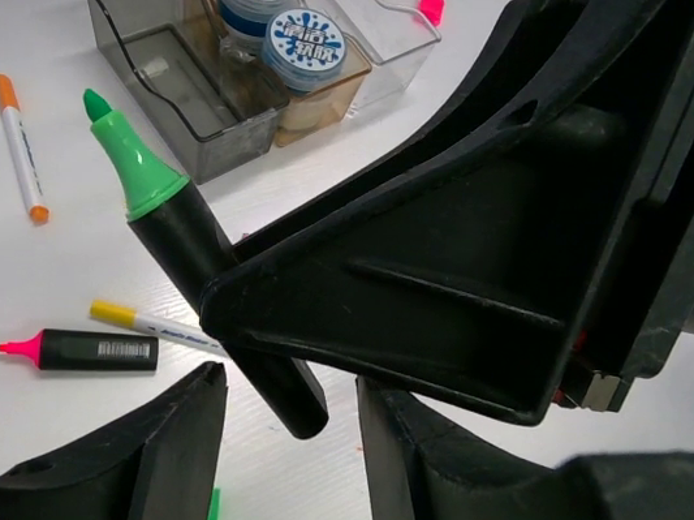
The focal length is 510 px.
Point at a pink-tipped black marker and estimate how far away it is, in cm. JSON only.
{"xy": [86, 351], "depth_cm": 32.8}
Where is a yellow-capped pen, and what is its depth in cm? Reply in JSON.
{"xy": [156, 325], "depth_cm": 35.2}
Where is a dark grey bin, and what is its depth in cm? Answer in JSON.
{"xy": [169, 104], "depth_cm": 34.7}
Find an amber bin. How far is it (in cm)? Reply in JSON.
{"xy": [326, 111], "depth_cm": 42.1}
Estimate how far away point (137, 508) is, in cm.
7.8
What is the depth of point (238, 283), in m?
0.113
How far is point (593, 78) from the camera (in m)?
0.095
